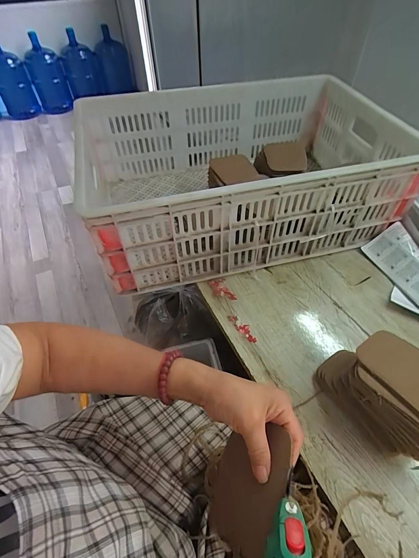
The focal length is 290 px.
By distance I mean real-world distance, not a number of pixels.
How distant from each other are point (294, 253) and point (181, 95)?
1.498 feet

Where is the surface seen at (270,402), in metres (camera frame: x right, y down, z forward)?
(0.060, 0.123, 0.273)

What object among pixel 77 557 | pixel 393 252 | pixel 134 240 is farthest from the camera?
pixel 393 252

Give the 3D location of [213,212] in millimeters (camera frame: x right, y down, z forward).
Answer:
(7, -99, 475)

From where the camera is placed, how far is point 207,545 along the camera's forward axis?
1.035 feet

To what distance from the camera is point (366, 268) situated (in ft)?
1.967

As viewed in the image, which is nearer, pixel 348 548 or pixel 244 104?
pixel 348 548

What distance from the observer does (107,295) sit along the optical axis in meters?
1.332

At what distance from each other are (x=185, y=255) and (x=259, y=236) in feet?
0.459

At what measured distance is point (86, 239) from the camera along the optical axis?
1613 millimetres

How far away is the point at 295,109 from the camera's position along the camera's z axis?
32.88 inches

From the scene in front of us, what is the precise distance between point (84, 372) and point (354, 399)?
335 mm

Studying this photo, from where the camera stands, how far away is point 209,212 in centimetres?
47.4

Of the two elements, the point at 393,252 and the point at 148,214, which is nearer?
the point at 148,214

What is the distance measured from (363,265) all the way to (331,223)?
12.4cm

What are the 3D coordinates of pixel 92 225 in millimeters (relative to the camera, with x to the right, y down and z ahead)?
(-164, -71, 429)

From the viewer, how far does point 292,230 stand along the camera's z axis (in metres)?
0.559

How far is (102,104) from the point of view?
0.697m

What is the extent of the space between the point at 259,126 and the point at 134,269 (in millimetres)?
569

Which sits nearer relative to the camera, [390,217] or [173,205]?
[173,205]

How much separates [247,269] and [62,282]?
1106 mm

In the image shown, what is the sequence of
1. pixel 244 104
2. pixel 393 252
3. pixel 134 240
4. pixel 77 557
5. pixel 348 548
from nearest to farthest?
pixel 77 557, pixel 348 548, pixel 134 240, pixel 393 252, pixel 244 104

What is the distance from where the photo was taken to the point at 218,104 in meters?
0.775
